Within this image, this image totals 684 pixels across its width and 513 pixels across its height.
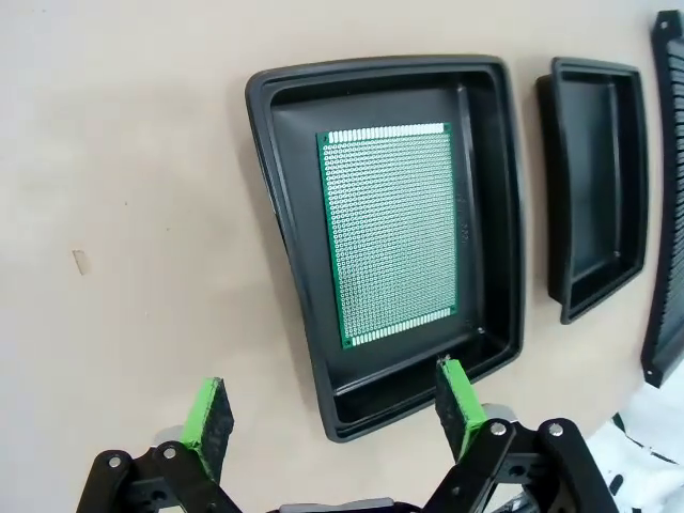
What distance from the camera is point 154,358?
0.177m

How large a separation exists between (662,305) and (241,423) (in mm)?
494

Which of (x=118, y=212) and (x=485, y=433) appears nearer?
(x=485, y=433)

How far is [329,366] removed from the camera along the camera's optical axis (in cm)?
21.4

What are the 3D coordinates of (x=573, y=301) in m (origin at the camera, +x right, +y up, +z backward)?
(0.179, -0.031, -0.261)

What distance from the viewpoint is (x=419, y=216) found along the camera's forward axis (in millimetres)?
212

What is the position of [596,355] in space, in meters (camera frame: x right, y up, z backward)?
(0.273, -0.100, -0.344)

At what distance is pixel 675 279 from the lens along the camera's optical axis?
0.359 meters

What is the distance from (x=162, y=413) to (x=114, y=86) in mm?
167

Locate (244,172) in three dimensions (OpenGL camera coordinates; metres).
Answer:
(-0.045, 0.041, -0.171)

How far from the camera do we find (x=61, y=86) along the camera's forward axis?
12.7 cm

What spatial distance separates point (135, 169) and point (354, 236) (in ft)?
0.369

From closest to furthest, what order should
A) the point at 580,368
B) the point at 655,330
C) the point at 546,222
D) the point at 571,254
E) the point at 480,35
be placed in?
the point at 480,35 → the point at 571,254 → the point at 546,222 → the point at 580,368 → the point at 655,330

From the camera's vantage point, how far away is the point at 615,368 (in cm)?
37.6

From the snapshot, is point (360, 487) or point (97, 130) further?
point (360, 487)

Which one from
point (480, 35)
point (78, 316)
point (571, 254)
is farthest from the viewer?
point (571, 254)

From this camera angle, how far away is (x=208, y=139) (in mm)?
161

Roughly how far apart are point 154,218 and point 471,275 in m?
0.186

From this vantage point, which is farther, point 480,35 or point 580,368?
point 580,368

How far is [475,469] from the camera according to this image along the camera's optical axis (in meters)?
0.078

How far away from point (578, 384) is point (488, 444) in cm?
34.3

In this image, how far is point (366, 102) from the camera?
182 mm

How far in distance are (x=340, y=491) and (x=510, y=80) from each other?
0.290 metres
